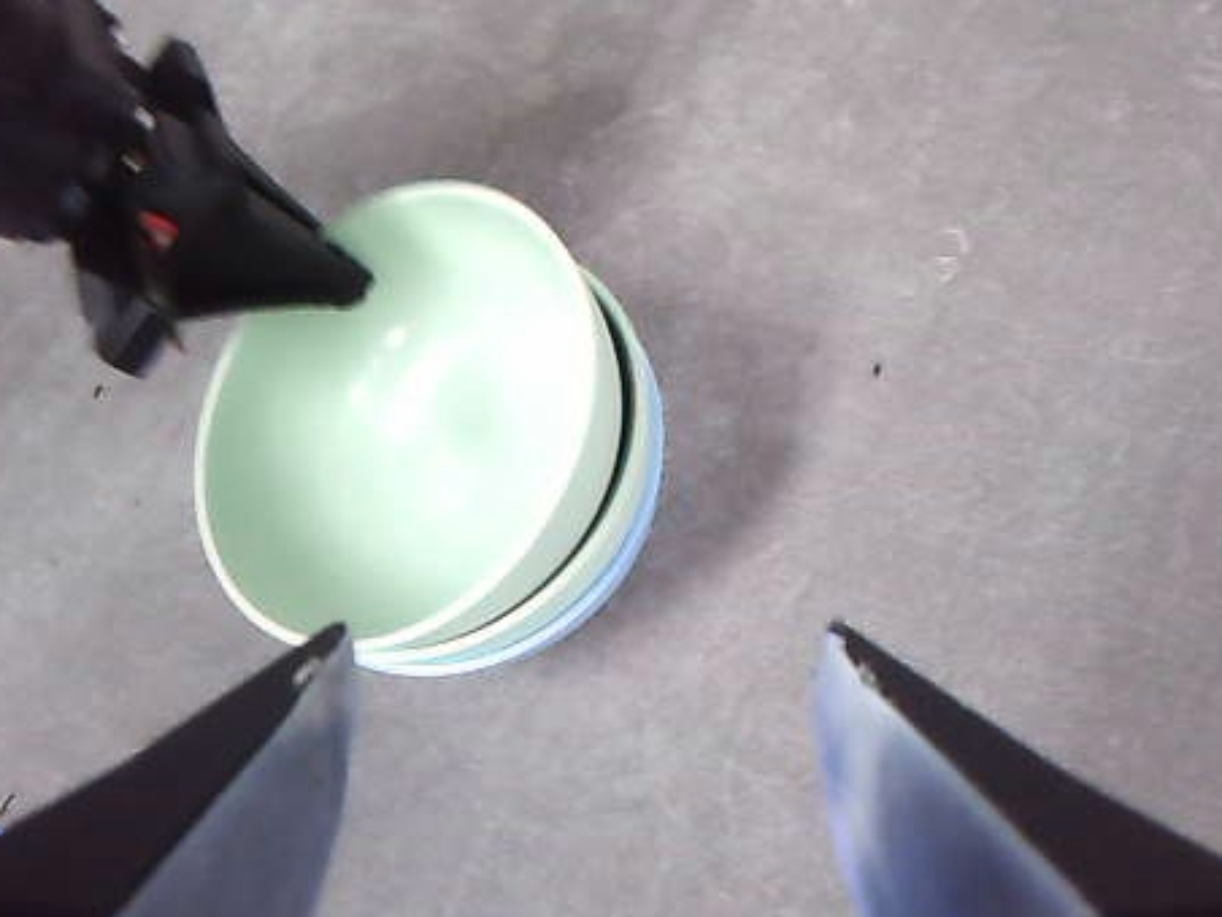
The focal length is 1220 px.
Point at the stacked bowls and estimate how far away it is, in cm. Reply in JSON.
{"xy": [423, 428], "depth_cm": 40.1}
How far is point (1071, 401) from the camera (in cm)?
39.4
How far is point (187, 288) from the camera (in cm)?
33.8
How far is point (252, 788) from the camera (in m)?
0.097
